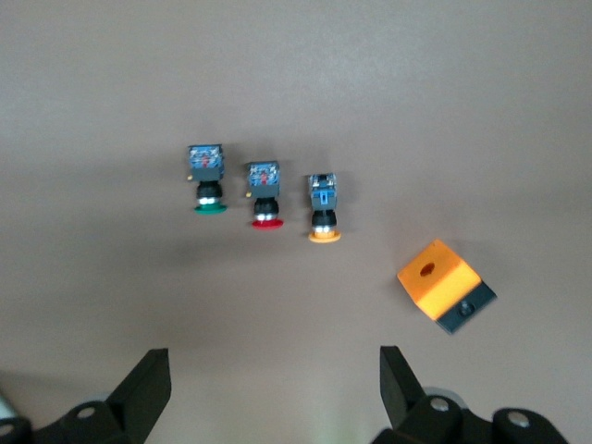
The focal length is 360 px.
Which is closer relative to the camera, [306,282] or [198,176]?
[198,176]

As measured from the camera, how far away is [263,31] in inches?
14.90

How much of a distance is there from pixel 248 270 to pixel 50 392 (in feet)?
1.14

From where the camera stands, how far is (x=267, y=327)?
0.49 meters

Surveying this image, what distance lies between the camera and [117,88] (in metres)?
0.39

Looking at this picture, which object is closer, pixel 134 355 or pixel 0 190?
pixel 0 190

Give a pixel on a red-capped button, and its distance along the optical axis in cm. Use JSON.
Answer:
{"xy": [265, 202], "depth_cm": 41.3}

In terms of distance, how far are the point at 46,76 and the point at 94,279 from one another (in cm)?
24.4

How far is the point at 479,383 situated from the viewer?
53.7 cm

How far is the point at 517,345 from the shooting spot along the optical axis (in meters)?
0.52

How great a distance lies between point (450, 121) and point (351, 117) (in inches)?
4.58

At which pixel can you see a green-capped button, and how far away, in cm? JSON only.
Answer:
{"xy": [209, 185], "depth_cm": 40.5}

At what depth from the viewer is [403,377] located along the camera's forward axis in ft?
0.40

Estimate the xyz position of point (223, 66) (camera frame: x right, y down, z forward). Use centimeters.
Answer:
(-8.1, -17.1, 38.8)

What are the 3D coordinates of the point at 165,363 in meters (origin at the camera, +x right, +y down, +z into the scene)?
(-0.054, 0.057, 0.144)

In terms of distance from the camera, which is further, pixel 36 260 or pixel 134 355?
pixel 134 355

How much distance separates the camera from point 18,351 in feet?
1.60

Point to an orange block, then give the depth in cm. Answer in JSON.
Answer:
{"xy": [444, 285], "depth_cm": 39.4}

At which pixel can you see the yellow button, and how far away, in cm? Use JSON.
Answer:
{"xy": [324, 215], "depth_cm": 41.6}

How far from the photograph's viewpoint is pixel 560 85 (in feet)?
1.33

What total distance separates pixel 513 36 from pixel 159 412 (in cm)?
47.4
